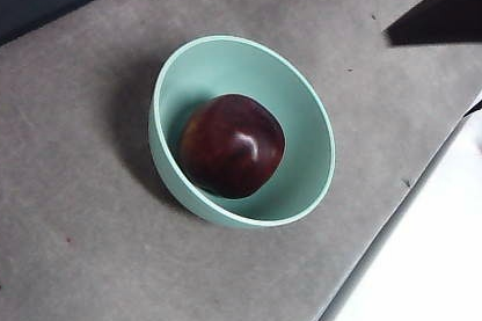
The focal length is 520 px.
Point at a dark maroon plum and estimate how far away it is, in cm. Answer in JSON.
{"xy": [233, 143], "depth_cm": 30.2}
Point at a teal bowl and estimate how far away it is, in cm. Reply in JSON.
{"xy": [214, 65], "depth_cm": 33.2}
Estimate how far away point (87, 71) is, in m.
0.328
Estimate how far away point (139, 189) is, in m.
0.323
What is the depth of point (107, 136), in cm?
32.3
